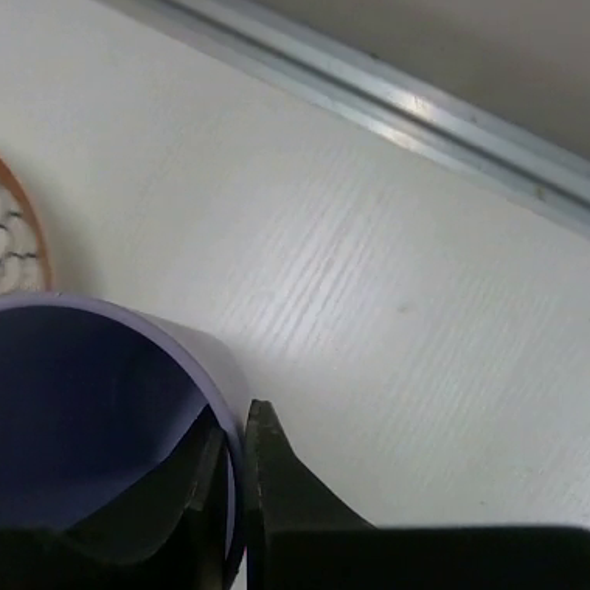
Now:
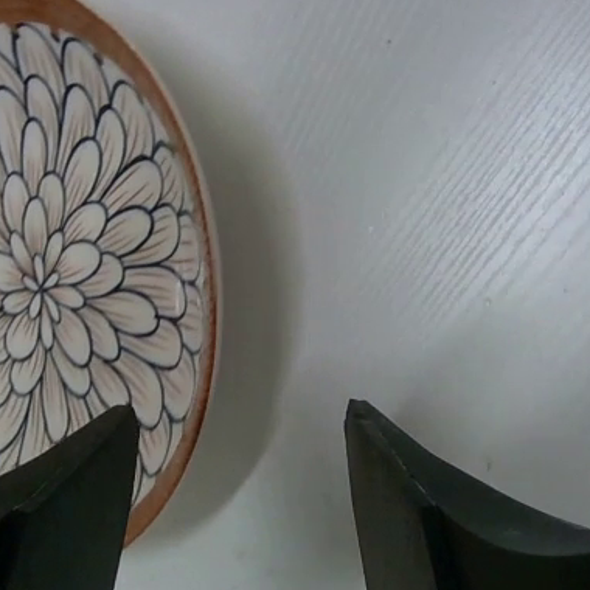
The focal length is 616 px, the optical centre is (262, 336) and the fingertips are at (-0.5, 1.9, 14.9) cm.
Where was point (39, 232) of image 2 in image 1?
out of view
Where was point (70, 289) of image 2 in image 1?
out of view
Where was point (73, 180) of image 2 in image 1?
out of view
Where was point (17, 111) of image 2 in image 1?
out of view
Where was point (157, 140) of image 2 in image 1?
[9, 213]
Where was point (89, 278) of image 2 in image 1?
out of view
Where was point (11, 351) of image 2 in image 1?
out of view
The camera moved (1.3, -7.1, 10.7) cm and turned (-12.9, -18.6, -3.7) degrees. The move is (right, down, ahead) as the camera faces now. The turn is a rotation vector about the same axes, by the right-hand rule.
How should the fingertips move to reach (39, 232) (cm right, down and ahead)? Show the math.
In image 1: out of view, so can't triangulate
Estimated depth: about 23.3 cm
Right of the camera = (x - centre x) * depth / focal length = (39 - 262) * 23.3 / 616 = -8.4 cm
Down from the camera = (y - centre y) * depth / focal length = (232 - 336) * 23.3 / 616 = -3.9 cm
Offset = (right, down, depth) - fingertips = (-8.4, -3.9, 23.3) - (-0.5, 1.9, 14.9) = (-7.9, -5.8, 8.4) cm
Between the fingers? no
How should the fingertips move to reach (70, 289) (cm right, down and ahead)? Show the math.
In image 1: out of view, so can't triangulate
Estimated depth: about 23.0 cm
Right of the camera = (x - centre x) * depth / focal length = (70 - 262) * 23.0 / 616 = -7.2 cm
Down from the camera = (y - centre y) * depth / focal length = (289 - 336) * 23.0 / 616 = -1.8 cm
Offset = (right, down, depth) - fingertips = (-7.2, -1.8, 23.0) - (-0.5, 1.9, 14.9) = (-6.7, -3.7, 8.1) cm
Between the fingers? no
